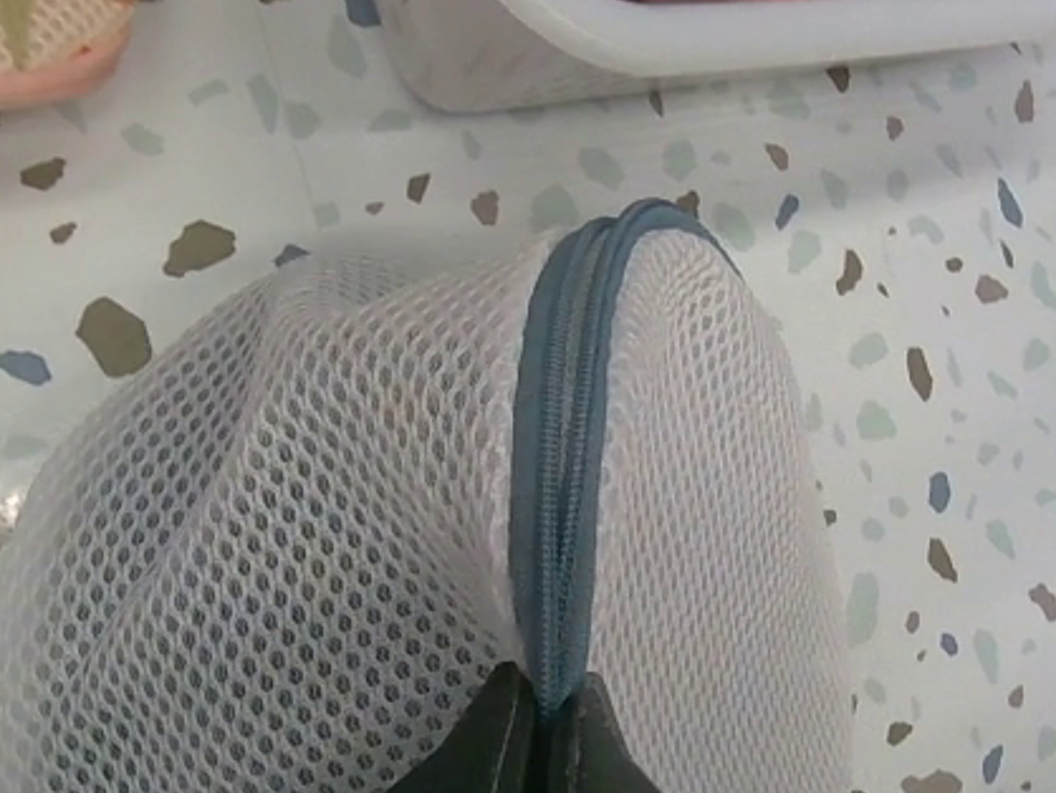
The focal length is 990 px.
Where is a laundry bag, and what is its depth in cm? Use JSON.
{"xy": [382, 483], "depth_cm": 14.3}
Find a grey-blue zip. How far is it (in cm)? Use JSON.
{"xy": [557, 448], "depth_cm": 13.9}
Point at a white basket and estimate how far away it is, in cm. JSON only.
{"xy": [491, 49], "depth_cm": 22.5}
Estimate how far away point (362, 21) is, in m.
0.267
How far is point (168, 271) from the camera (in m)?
0.234
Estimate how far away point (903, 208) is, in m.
0.377
